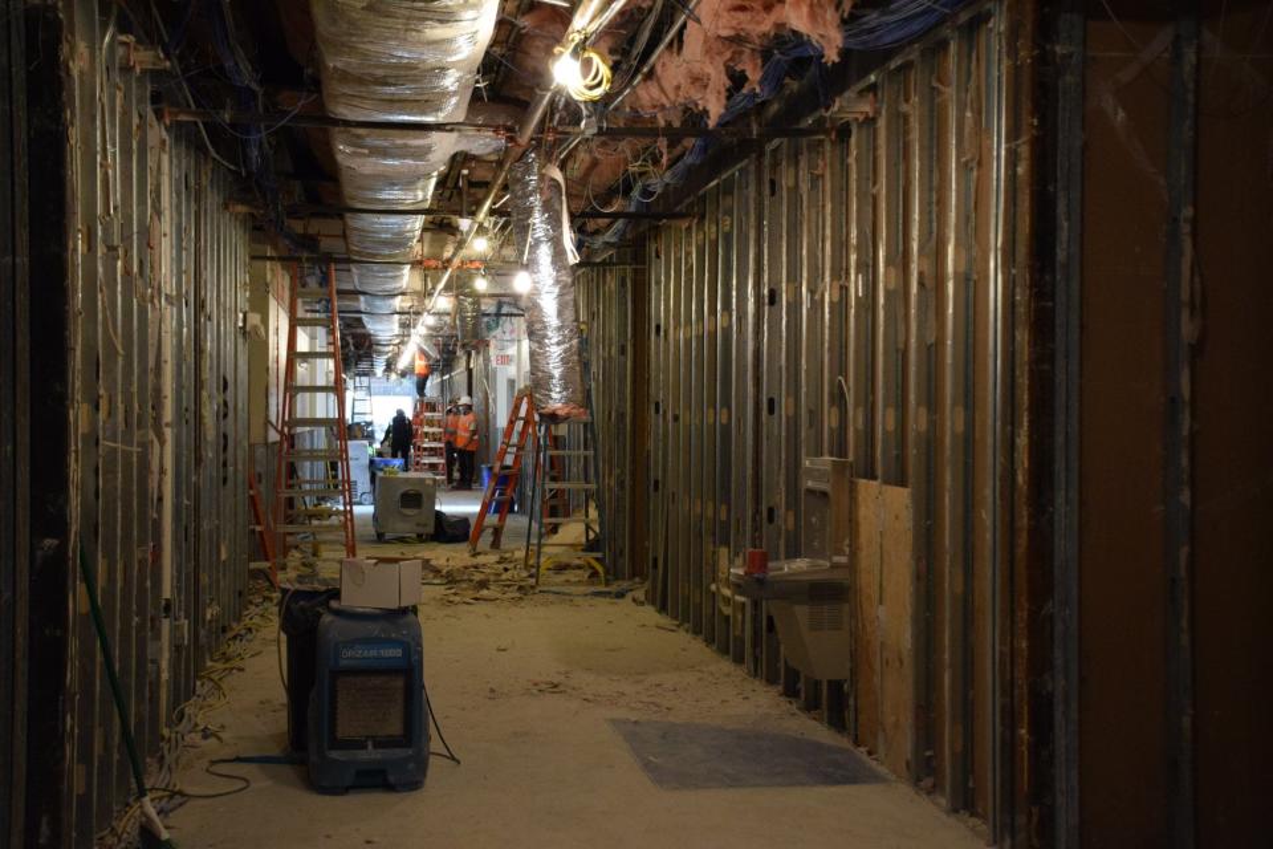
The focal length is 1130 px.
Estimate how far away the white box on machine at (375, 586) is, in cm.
486.3
